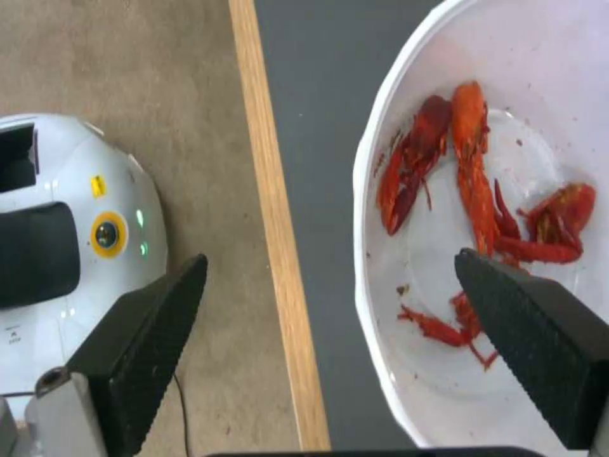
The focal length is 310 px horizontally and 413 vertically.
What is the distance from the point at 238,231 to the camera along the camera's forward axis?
3.283 ft

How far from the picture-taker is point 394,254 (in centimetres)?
25.2

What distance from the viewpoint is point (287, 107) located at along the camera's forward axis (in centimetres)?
25.8

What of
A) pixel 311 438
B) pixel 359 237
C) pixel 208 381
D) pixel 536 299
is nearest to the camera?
pixel 536 299

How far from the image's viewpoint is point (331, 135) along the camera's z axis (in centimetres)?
25.9

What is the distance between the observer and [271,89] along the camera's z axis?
258 mm

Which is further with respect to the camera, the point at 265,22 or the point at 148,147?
the point at 148,147

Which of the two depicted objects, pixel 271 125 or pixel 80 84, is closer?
pixel 271 125

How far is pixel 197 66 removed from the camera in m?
1.016

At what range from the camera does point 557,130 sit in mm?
244

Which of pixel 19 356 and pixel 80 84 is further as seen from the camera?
pixel 80 84

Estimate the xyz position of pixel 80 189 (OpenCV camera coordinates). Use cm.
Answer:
(-54.6, -7.3, 74.2)

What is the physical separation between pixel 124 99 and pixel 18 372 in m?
0.646

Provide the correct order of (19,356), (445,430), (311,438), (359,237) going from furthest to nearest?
(19,356) > (311,438) > (445,430) > (359,237)

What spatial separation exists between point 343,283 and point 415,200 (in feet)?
0.248

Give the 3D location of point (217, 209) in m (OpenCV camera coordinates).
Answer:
(-0.286, -0.048, 1.002)

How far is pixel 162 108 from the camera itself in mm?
1008

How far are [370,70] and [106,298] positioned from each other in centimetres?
75.1

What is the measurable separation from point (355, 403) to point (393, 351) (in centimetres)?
4.4

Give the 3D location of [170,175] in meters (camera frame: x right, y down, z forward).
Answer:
(-0.442, -0.132, 1.001)

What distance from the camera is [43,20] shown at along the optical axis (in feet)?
3.311

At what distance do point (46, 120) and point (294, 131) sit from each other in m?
0.840

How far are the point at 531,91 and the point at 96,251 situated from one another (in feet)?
2.768
